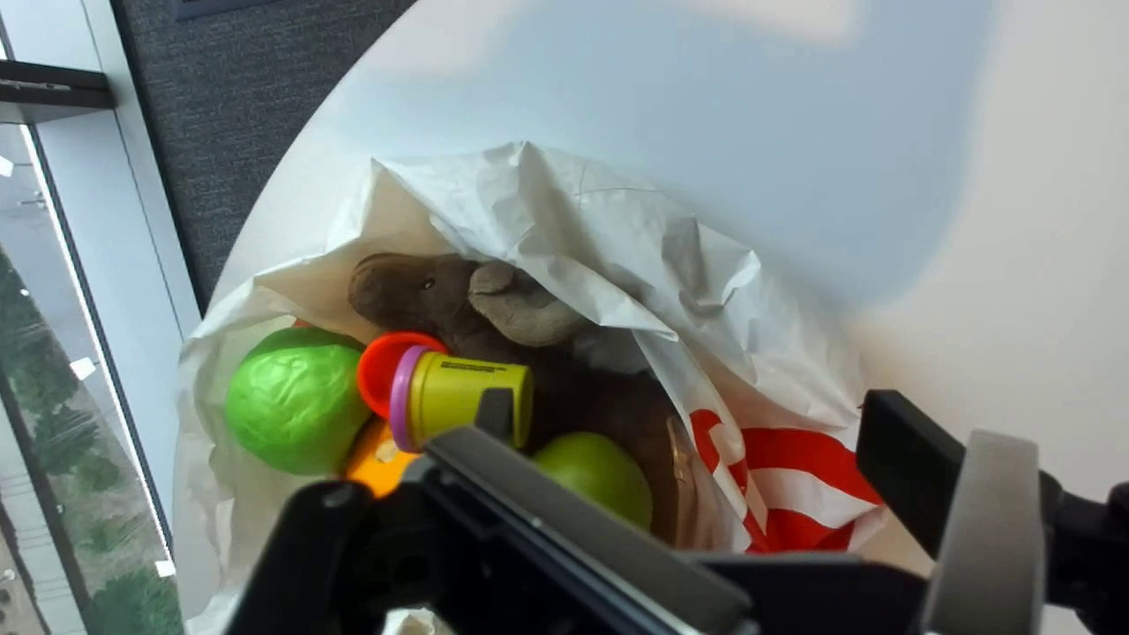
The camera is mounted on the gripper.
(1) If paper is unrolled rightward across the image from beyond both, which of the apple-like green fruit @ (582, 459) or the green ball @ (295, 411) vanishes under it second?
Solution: the apple-like green fruit
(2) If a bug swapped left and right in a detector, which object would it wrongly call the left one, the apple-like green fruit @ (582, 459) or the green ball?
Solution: the apple-like green fruit
